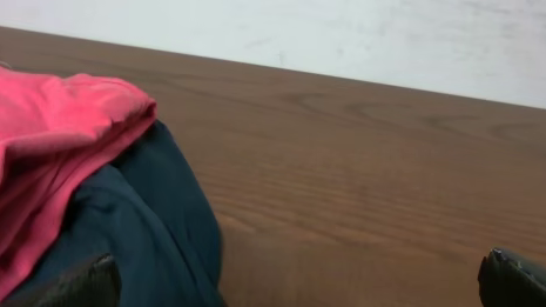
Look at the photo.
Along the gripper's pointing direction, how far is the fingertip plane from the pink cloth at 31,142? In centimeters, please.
11.3 cm.

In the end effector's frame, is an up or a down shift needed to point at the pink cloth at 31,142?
Move the gripper down.

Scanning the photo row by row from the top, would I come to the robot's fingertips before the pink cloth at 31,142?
No.

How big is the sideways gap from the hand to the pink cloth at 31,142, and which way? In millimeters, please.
147 mm left, roughly.

